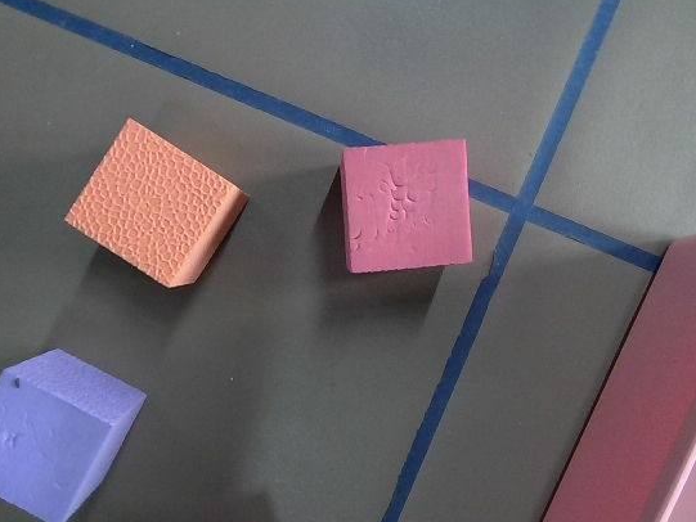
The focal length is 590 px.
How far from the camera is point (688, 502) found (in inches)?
14.13

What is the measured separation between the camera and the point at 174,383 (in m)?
0.35

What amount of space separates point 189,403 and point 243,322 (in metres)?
0.06

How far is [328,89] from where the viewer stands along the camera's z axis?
13.66 inches

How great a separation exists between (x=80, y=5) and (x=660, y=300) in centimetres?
37.0

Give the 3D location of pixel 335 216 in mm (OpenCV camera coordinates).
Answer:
(-8, -26, 348)

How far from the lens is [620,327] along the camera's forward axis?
0.36 m

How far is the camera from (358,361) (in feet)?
1.15

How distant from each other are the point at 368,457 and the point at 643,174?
0.23 metres

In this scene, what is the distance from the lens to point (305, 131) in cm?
34.7

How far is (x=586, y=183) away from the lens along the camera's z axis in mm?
354

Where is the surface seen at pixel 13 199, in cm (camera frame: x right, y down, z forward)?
(-19.5, -3.6, 34.0)

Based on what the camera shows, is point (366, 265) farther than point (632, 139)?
No

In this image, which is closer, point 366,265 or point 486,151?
point 366,265

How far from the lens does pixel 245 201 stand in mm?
339

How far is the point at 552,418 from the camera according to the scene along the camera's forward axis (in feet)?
1.17

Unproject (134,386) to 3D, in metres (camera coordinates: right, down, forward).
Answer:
(-0.126, 0.074, 0.345)

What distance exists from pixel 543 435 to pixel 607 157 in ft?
0.55

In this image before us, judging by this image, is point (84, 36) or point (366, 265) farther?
point (84, 36)

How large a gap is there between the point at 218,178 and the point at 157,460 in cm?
17.7

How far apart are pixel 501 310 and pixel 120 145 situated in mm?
228
